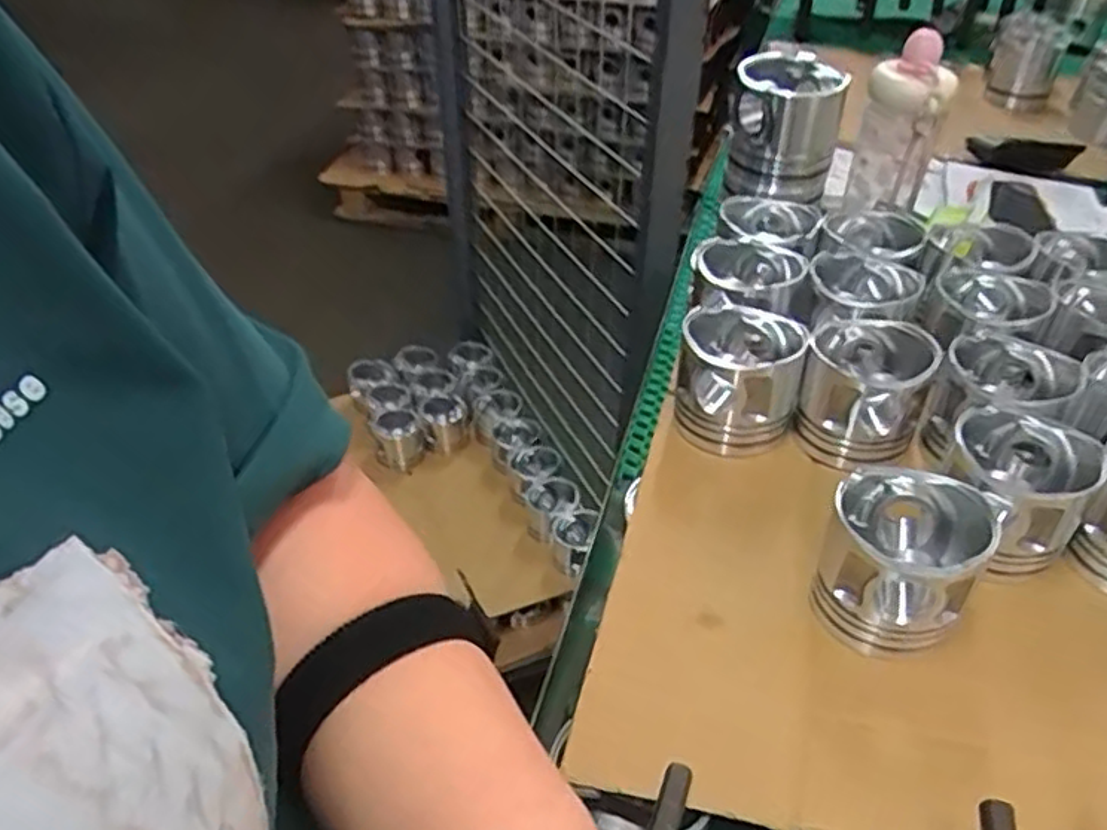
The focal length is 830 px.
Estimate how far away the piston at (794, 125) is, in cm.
86.8
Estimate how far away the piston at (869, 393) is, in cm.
57.2
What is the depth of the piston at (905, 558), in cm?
46.1
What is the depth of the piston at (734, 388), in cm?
58.8
